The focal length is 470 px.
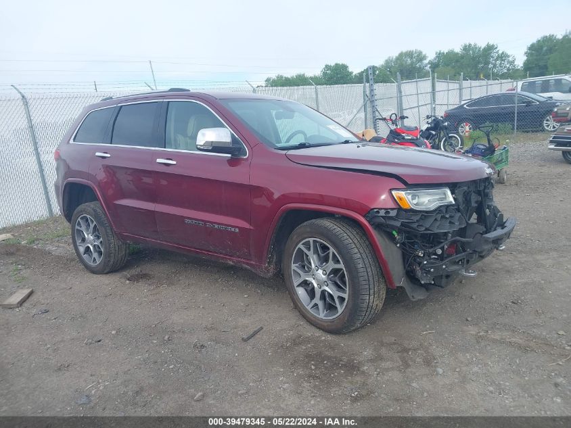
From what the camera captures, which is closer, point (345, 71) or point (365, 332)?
point (365, 332)

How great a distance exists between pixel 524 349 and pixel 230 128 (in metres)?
2.82

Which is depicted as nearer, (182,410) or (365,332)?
(182,410)

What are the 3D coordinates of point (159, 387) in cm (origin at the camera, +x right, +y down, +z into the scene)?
(-83, 114, 305)

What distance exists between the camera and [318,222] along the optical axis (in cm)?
347

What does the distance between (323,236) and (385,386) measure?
110 cm

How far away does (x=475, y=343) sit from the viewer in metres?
3.33

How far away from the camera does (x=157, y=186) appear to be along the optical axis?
444 centimetres

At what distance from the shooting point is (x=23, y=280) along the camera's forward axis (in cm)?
531

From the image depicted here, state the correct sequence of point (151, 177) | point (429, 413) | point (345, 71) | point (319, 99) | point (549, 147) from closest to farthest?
1. point (429, 413)
2. point (151, 177)
3. point (549, 147)
4. point (319, 99)
5. point (345, 71)

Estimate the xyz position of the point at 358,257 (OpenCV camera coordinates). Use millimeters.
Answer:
(514, 308, 3259)

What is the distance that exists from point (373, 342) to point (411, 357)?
12.5 inches

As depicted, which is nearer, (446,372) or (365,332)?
(446,372)

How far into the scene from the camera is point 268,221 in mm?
3713

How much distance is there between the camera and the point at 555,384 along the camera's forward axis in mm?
2794

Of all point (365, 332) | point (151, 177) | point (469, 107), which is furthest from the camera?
point (469, 107)

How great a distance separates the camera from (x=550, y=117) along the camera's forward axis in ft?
49.1

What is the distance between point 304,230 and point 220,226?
33.8 inches

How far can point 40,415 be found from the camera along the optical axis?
2.84 metres

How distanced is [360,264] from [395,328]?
740 millimetres

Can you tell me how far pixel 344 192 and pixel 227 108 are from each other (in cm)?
149

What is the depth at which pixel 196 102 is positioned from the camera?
4333mm

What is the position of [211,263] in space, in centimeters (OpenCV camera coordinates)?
(-85, 57, 535)
